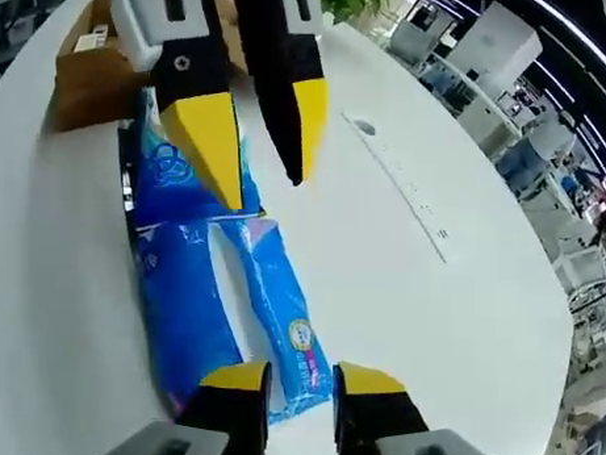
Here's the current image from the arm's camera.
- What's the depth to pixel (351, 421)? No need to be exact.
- approx. 7 centimeters
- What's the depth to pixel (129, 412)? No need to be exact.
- approx. 12 centimeters
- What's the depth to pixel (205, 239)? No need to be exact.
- approx. 15 centimeters
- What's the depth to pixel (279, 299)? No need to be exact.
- approx. 15 centimeters
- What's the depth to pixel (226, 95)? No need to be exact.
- approx. 9 centimeters
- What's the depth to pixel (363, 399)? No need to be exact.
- approx. 8 centimeters
